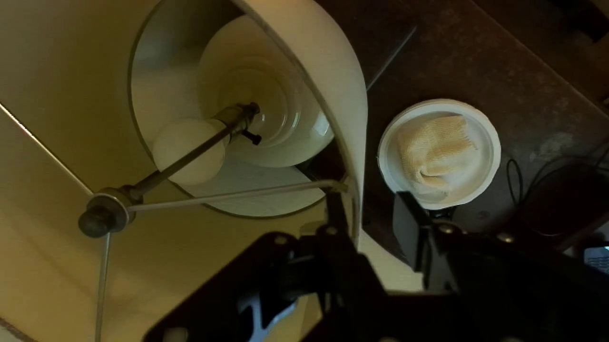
What depth does the camera see point (332, 195) at? Use centimetres. Digits only.
16.2
What depth does the camera see point (345, 224) at? Use centimetres. Digits only.
13.5
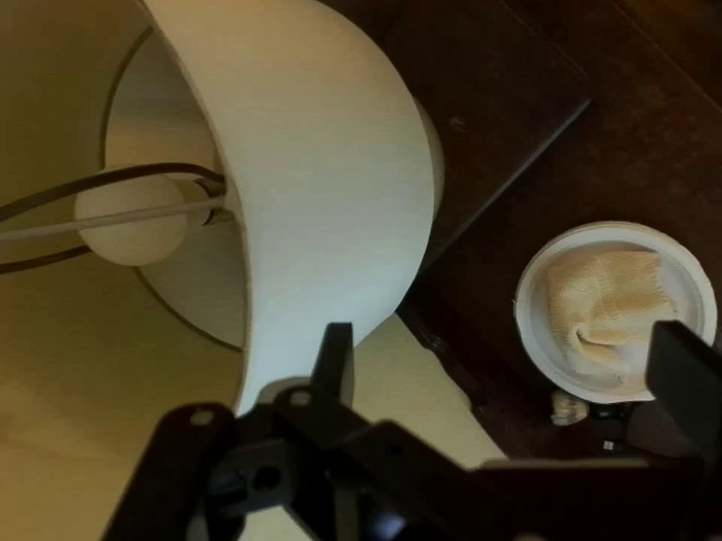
What depth does the camera see the brush at pixel (569, 410) at? Use centimetres. Digits only.
77.9
What depth does the camera see point (629, 119) at? Use centimetres. Digits only.
68.7
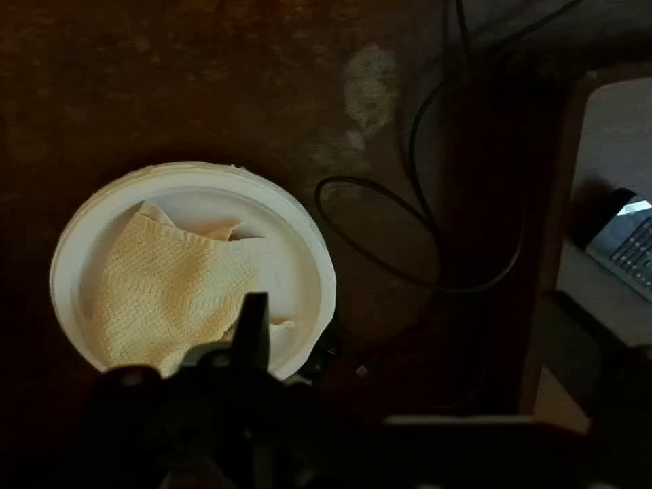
What depth does the camera see point (481, 46) at? Use centimetres. Digits only.
44.3
What depth does the camera see point (420, 266) at? Use centimetres. Digits only.
53.7
